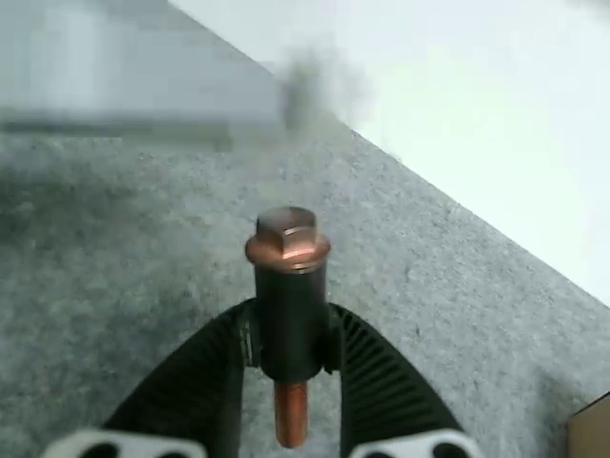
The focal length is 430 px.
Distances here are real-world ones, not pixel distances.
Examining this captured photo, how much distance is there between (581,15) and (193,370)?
0.402m

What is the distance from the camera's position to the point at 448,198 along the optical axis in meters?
0.451

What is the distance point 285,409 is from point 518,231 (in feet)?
1.216

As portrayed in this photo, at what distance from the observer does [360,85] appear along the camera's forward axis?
46.8cm

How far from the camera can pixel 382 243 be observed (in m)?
0.345

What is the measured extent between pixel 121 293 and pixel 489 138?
1.154ft

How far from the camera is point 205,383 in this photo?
0.295ft

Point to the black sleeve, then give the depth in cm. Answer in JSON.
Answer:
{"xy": [290, 303], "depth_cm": 11.1}

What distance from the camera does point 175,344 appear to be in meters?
0.212

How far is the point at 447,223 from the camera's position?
16.17 inches

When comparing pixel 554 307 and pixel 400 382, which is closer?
pixel 400 382

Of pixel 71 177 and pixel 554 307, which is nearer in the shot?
pixel 71 177

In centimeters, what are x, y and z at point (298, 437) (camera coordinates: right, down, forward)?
(-0.6, 6.7, 13.8)

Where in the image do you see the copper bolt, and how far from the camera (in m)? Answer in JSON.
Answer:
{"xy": [288, 240], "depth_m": 0.107}

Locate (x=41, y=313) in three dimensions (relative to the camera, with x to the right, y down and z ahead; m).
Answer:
(-0.127, 0.039, 0.199)

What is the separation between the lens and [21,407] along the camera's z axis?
16.8cm

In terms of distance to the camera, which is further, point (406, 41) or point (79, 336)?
point (406, 41)

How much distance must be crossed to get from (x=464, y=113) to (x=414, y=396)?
1.258 ft

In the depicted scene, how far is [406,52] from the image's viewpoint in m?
0.431
